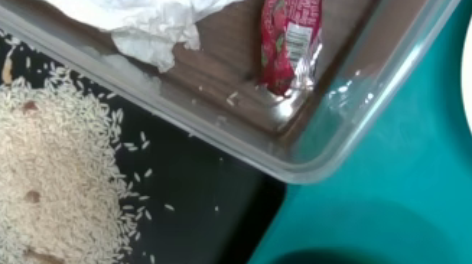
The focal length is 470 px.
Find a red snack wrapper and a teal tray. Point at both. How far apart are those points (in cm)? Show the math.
Red snack wrapper: pixel (292, 10), depth ≈ 24.1 cm
Teal tray: pixel (414, 217), depth ≈ 29.1 cm
Difference across the image ≈ 14.2 cm
Depth difference = 29.1 - 24.1 = 5.0 cm
Total distance = sqrt(difference across the image^2 + depth difference^2) = sqrt(14.2^2 + 5.0^2) = 15.1 cm
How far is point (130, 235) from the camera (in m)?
0.32
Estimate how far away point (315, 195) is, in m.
0.30
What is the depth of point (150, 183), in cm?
30.8
